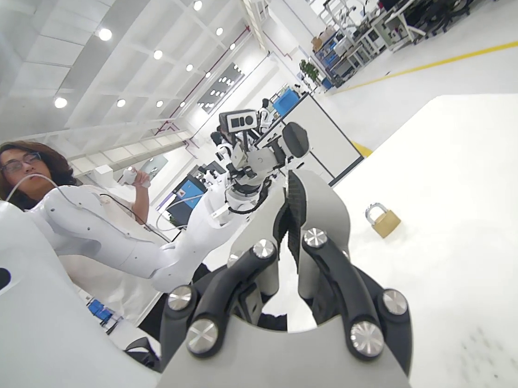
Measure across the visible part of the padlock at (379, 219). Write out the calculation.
True size ~ 4.1 cm
Endpoints: (372, 227), (389, 210)
Size in the image = sqrt((389 - 372)**2 + (227 - 210)**2) = 24 px
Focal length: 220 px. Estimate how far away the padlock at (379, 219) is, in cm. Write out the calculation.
Depth = focal length * true size / size in the image = 220 * 4.1 / 24 = 37.6 cm
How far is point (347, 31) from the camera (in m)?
5.472
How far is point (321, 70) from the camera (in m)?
5.924
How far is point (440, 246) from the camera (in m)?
0.297
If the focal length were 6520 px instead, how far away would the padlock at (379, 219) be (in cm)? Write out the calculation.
Depth = focal length * true size / size in the image = 6520 * 4.1 / 24 = 1113.8 cm
